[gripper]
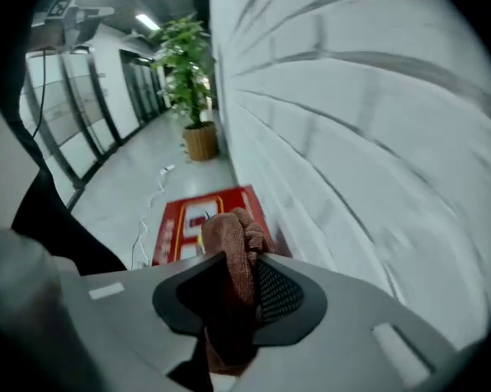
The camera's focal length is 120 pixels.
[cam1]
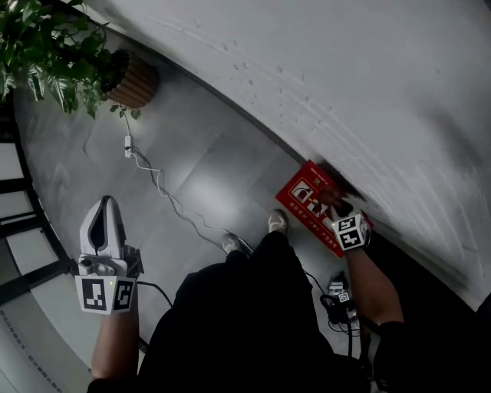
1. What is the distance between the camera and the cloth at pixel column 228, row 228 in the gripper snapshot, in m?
roughly 0.108 m
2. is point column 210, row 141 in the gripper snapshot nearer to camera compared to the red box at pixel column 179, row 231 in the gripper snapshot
no
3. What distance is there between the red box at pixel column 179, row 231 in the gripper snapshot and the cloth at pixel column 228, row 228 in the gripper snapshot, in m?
roughly 0.117 m
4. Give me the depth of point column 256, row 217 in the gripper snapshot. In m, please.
roughly 0.186 m
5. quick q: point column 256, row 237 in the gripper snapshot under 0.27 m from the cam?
yes
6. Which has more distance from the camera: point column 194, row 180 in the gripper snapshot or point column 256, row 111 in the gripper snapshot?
point column 194, row 180 in the gripper snapshot
